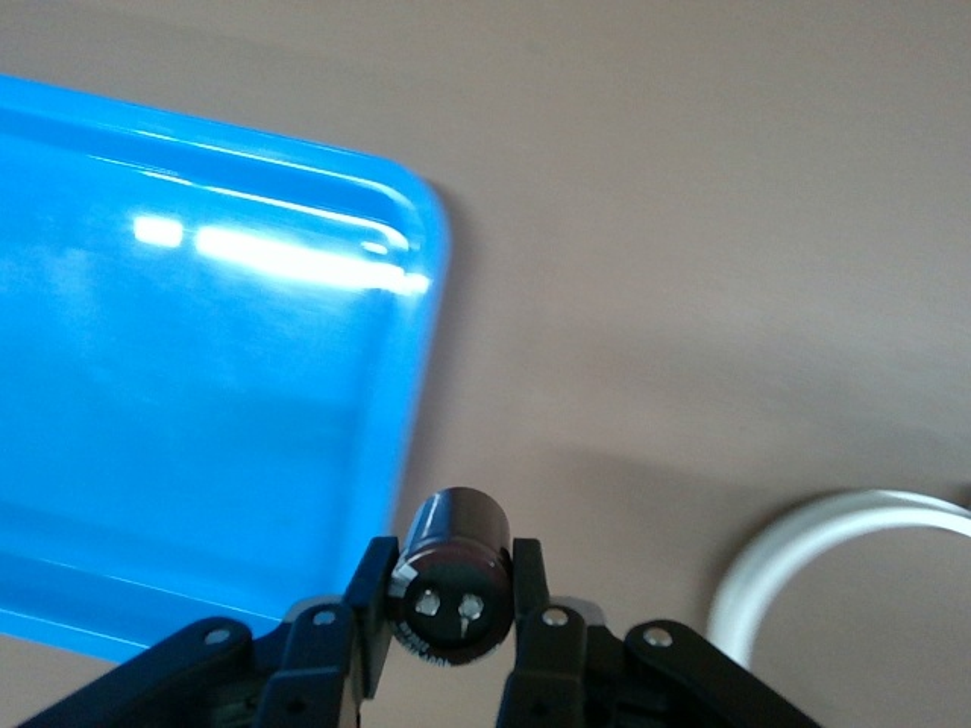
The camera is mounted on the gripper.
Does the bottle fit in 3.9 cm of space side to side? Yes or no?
I don't see a bottle.
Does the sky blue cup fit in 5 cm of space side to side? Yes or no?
I can't answer that: there isn't a sky blue cup in the photo.
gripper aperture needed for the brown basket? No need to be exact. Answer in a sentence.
I can't see the brown basket here.
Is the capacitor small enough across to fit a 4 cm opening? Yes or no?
Yes
